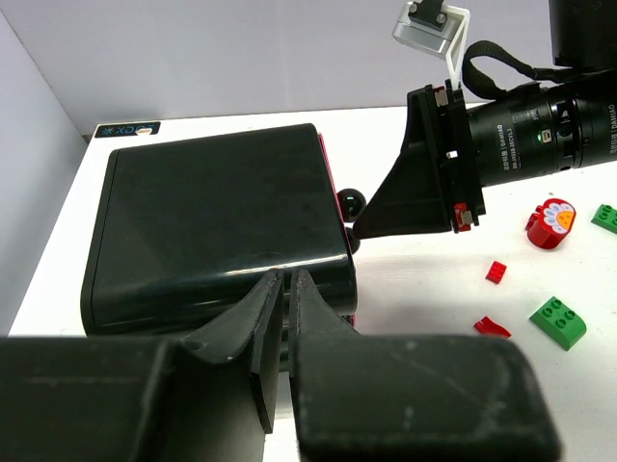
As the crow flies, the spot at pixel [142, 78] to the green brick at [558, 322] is 65.9 cm.
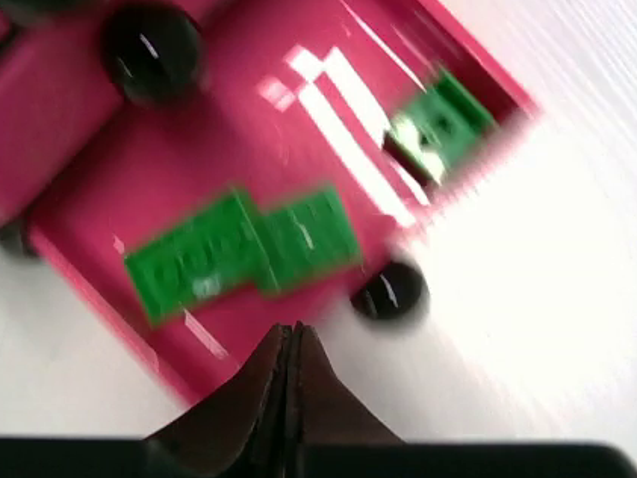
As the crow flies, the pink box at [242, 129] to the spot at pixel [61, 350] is 13.1 cm.
